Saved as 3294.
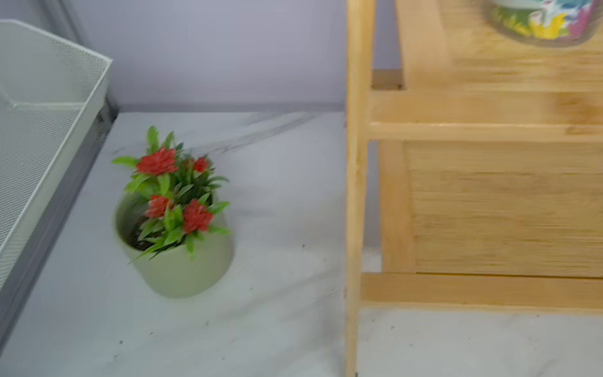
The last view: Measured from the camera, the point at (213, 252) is 44.2 centimetres away.
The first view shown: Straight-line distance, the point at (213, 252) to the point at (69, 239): 22.0 centimetres.
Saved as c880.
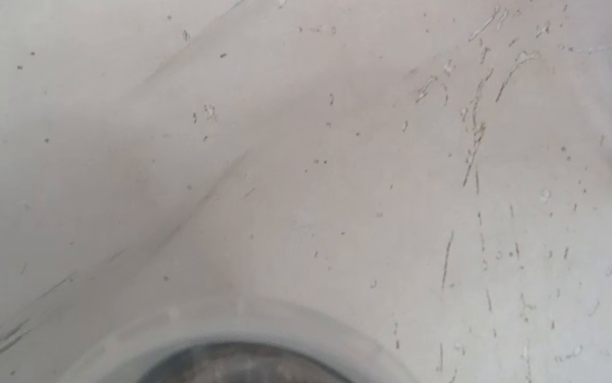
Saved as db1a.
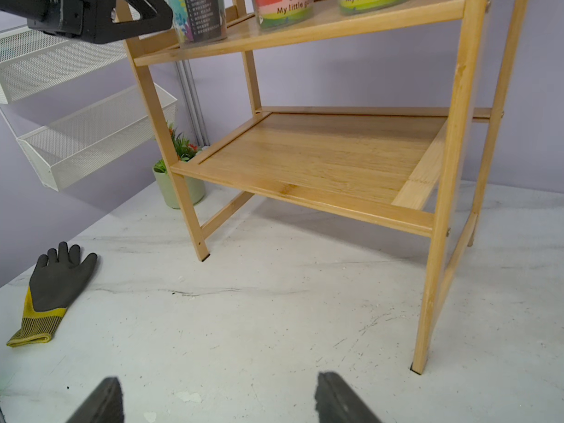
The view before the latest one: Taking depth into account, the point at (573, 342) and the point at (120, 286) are 16.4 centimetres apart.
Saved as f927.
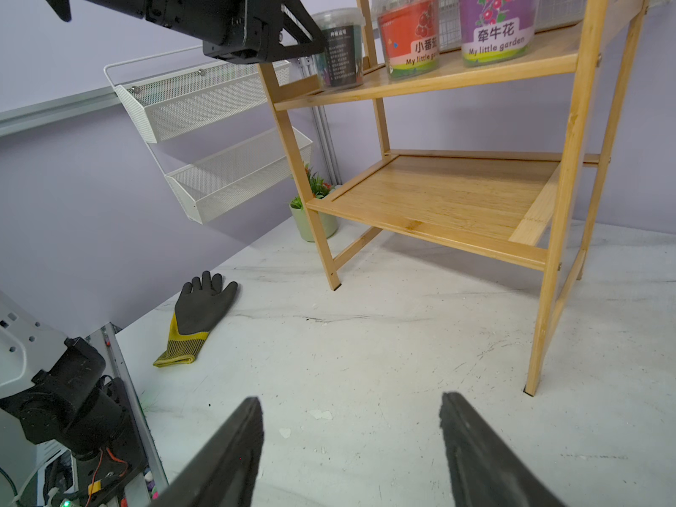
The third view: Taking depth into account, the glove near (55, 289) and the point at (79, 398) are 22.4 centimetres apart.
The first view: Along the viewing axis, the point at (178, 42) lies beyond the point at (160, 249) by 21.6 centimetres.
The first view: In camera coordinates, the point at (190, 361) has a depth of 44.5 centimetres.
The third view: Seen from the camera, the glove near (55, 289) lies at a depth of 49.0 centimetres.
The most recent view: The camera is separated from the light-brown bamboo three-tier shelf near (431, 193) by 38.6 centimetres.
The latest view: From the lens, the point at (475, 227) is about 29.9 centimetres away.
